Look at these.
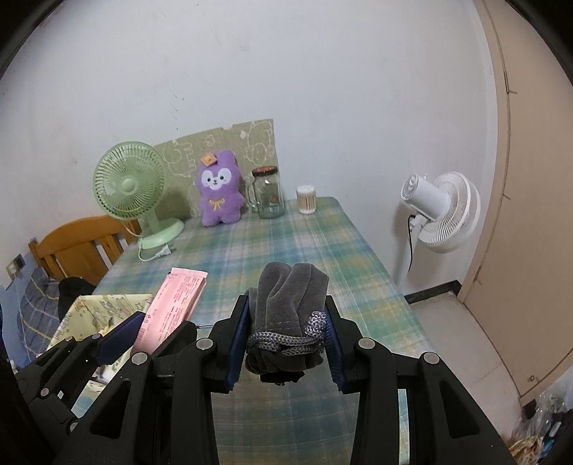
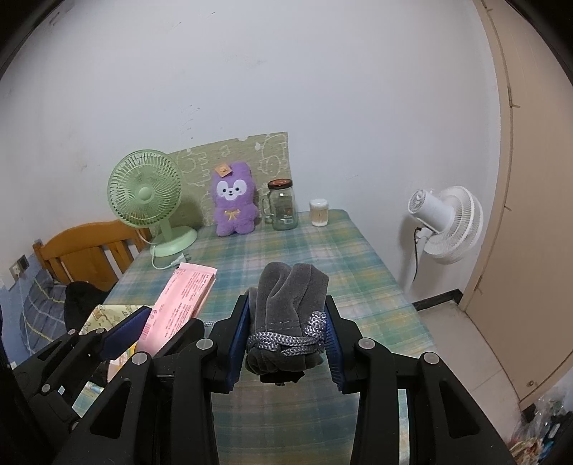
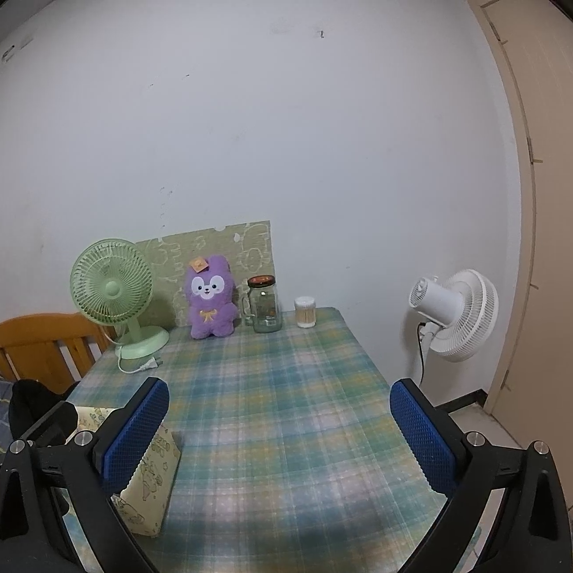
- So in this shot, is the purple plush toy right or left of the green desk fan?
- right
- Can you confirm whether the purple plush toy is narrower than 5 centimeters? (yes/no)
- no
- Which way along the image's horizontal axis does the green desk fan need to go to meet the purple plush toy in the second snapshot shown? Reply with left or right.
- right
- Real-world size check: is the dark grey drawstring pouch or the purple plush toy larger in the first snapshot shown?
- the purple plush toy
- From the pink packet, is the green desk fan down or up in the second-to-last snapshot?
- up
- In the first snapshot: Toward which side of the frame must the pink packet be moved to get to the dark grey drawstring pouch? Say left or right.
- right
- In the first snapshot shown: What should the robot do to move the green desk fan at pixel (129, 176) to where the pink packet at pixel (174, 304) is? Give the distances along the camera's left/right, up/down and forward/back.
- 30.3 centimeters to the right, 21.3 centimeters down, 28.8 centimeters back
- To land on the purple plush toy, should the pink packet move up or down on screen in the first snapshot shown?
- up
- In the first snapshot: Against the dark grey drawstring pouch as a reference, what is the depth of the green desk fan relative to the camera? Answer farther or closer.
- farther
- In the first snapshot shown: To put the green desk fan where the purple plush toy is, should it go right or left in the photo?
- right
